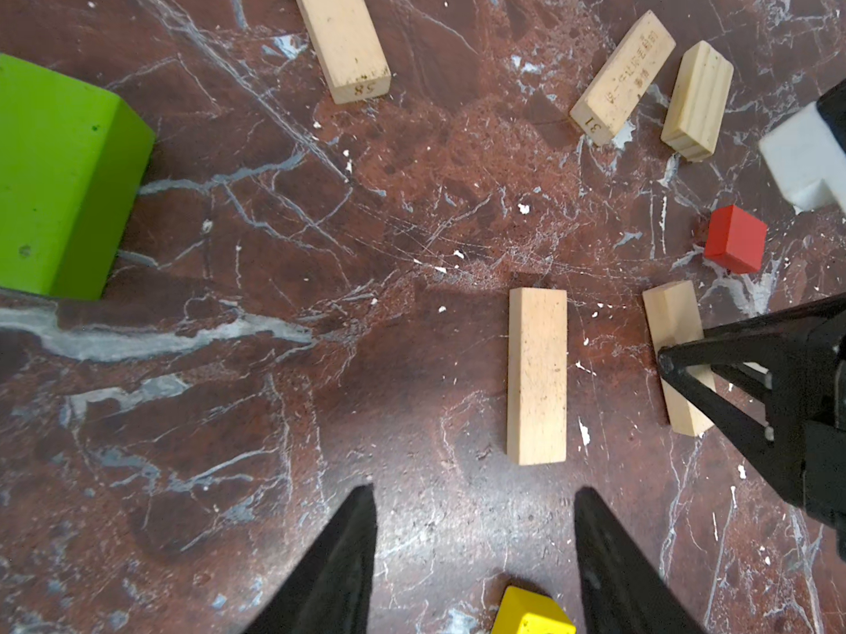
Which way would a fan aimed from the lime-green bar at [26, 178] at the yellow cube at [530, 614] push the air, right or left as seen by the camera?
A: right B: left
A
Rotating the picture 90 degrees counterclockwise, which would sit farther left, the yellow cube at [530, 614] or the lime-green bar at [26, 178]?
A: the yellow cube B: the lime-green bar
B
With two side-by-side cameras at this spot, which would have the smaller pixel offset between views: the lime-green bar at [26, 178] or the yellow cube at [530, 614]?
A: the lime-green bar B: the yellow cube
B
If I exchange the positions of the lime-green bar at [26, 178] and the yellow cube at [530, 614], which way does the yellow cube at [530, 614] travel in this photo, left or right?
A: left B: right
A
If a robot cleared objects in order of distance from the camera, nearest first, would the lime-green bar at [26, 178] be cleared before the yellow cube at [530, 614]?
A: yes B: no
A
